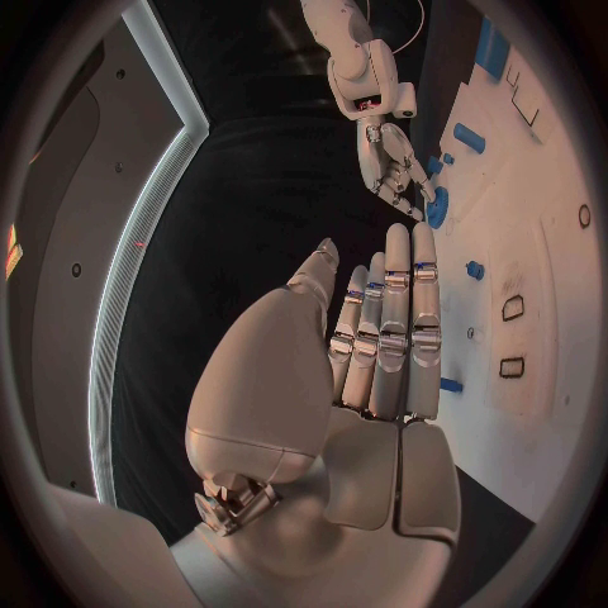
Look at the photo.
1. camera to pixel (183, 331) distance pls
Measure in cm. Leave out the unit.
92.7
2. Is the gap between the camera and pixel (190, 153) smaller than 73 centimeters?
Nope
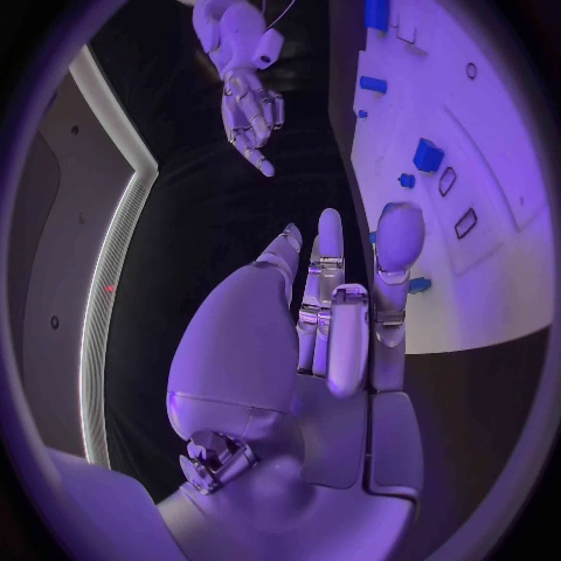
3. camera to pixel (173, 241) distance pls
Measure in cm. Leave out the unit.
97.9
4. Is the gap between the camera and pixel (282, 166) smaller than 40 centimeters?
Nope
